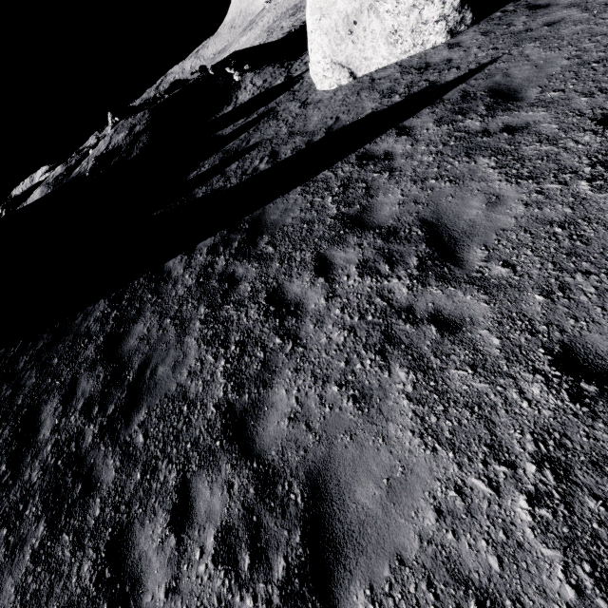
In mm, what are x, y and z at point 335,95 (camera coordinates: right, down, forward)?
(1081, -7084, 10328)

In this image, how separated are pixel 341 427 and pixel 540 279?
2.94 m

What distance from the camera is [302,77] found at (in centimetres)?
1388

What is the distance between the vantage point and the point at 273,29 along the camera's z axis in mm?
54125

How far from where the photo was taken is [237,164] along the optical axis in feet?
33.8

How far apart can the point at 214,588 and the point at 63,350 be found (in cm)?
675

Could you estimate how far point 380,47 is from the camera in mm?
9562

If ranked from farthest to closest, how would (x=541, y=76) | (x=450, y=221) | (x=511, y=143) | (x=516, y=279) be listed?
(x=541, y=76) → (x=511, y=143) → (x=450, y=221) → (x=516, y=279)

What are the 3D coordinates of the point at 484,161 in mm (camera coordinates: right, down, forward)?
(3086, -2422, 5184)

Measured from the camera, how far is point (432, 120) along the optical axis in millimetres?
6676

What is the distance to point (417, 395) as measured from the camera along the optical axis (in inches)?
136

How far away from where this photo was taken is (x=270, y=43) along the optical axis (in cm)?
2223

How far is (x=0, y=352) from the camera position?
834 centimetres

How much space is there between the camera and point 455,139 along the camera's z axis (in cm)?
592

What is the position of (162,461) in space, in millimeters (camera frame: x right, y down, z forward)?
(-2074, 2311, 4469)

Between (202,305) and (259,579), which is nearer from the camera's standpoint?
(259,579)

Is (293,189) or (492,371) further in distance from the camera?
(293,189)

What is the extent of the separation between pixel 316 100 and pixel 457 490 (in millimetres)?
12195

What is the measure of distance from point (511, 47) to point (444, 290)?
7.08m

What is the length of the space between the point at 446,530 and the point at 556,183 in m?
4.65

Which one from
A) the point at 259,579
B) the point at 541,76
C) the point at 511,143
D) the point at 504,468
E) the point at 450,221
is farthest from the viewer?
the point at 541,76

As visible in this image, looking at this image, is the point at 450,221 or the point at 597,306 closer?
the point at 597,306

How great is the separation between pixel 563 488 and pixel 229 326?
15.7 feet
